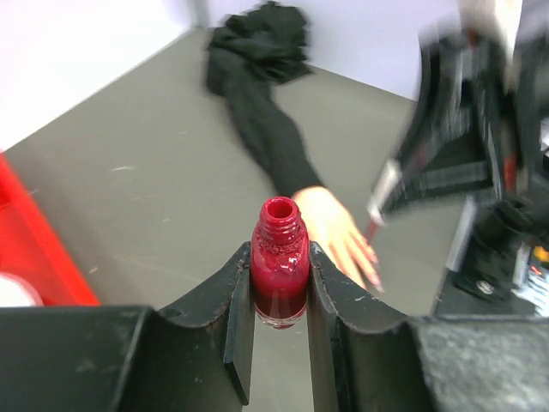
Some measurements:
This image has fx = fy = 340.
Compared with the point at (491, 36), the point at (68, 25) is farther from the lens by 414 millimetres.
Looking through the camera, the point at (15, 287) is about 372 millimetres away.
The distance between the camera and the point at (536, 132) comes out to 190 millimetres.
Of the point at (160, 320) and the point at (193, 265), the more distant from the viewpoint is the point at (193, 265).
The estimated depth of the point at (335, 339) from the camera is 62 millimetres.
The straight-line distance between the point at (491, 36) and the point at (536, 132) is 61 millimetres.
